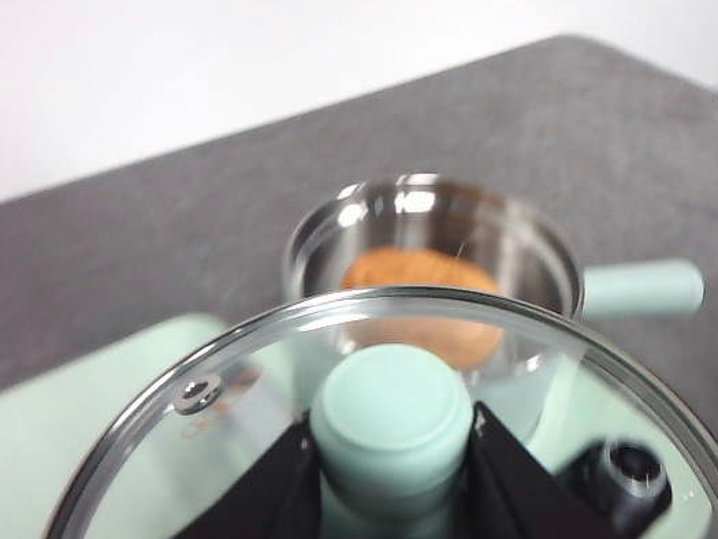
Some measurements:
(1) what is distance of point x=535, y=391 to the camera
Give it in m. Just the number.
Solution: 0.191
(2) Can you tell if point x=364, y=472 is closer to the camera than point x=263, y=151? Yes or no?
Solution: yes
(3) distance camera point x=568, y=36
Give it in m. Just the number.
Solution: 0.935
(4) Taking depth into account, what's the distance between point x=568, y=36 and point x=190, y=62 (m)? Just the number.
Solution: 0.591
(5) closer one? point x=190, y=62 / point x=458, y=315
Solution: point x=458, y=315
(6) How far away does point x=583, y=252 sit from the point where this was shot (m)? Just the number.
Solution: 0.556
